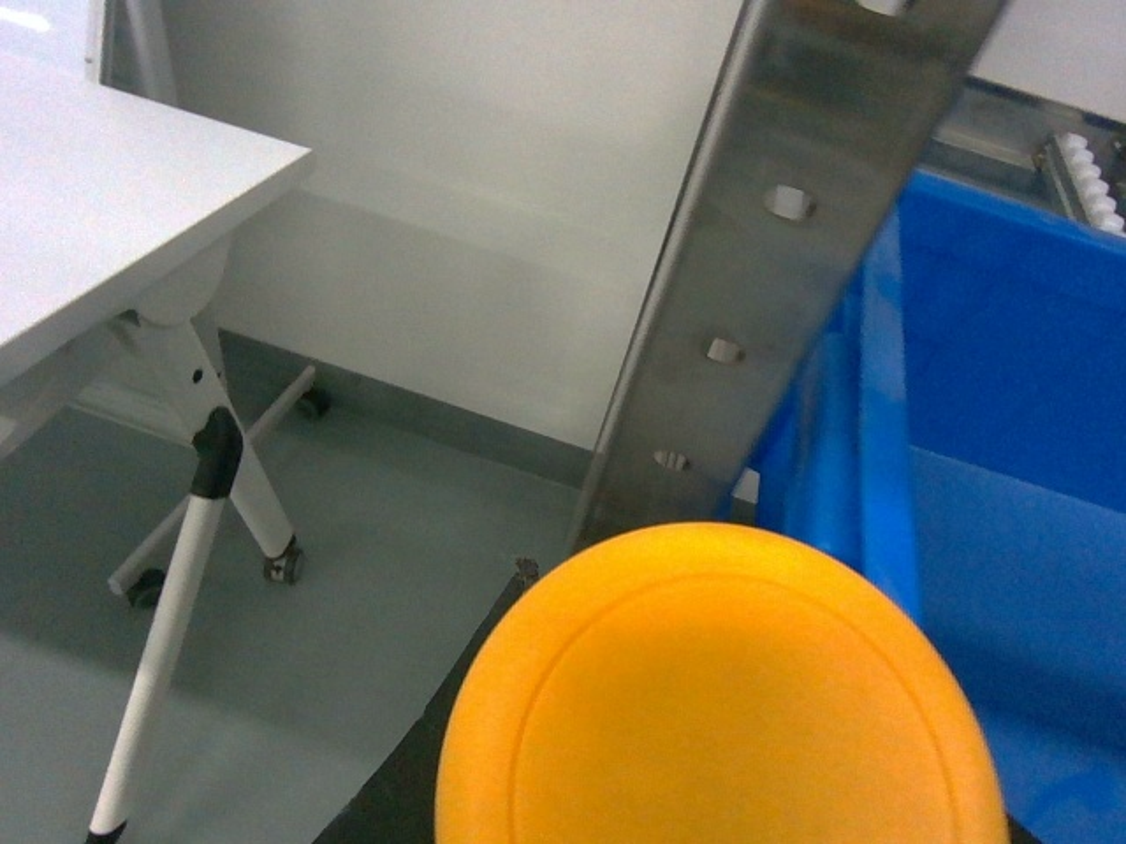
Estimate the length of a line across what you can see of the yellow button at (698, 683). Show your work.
True size ≈ 5.2 cm
Edge pixels: (463, 683), (956, 683)
Size in the image = 956 - 463 = 493 px
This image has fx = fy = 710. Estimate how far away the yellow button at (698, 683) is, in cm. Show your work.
Distance = focal length × true size / size in the image = 710 × 5.2 / 493 = 7.5 cm
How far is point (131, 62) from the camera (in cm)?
75.3
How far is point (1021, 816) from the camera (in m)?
0.32
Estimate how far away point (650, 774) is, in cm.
6.7
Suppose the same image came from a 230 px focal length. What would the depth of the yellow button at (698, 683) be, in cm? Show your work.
Distance = focal length × true size / size in the image = 230 × 5.2 / 493 = 2.4 cm
